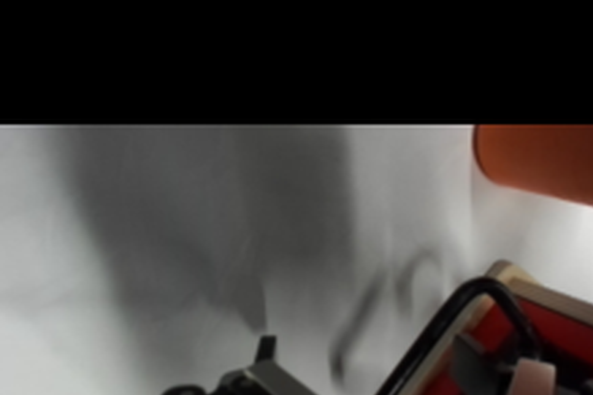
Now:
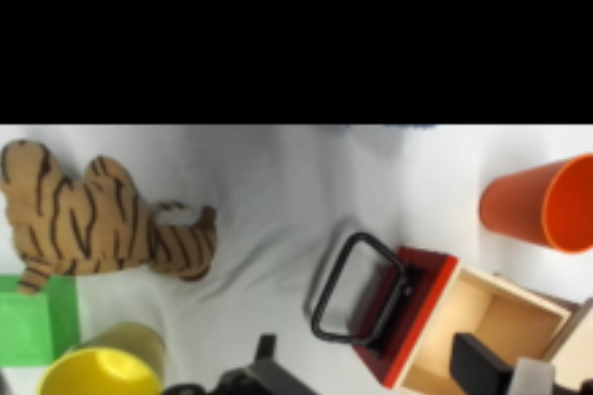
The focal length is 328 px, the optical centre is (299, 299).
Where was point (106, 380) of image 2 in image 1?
out of view
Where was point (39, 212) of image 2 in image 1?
out of view
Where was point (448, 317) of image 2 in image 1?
hidden
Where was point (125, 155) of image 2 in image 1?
out of view
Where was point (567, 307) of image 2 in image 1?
out of view
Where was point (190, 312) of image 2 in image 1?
out of view
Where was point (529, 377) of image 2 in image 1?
on the gripper
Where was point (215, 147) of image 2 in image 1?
out of view
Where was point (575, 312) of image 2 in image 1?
out of view
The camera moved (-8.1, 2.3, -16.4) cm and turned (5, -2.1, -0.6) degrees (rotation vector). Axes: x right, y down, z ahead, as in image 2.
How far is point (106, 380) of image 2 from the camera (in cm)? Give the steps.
Match in image 1: out of view, so can't triangulate
Estimated depth ≈ 28.9 cm
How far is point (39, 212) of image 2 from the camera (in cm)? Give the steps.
Match in image 1: out of view, so can't triangulate
Estimated depth ≈ 19.8 cm
